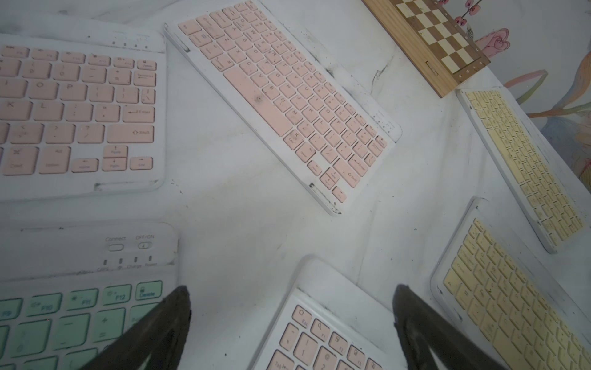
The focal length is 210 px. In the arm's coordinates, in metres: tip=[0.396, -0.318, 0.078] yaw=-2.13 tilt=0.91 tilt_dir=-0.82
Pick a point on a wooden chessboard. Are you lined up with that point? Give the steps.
Wooden chessboard: pixel (444, 54)
Where the gripper would land, going straight down: (265, 289)
Error right in the picture ≈ 0.241 m
Error up in the picture ≈ 0.283 m
Picture right, in the arm's axes = (cos(yaw), sin(yaw)) = (cos(-2.13), sin(-2.13)) = (-0.531, -0.848)
Picture up, in the arm's axes = (-sin(yaw), cos(yaw)) = (0.848, -0.531)
Move = error right × picture right + error up × picture up = 0.241 × (-0.531, -0.848) + 0.283 × (0.848, -0.531) = (0.112, -0.355) m
New position = tip + move = (0.396, -0.318) + (0.112, -0.355) = (0.508, -0.673) m
Length of the move = √(0.112² + (-0.355)²) = 0.372 m
Lined up (within 0.02 m)? 0.372 ≥ 0.02, so no
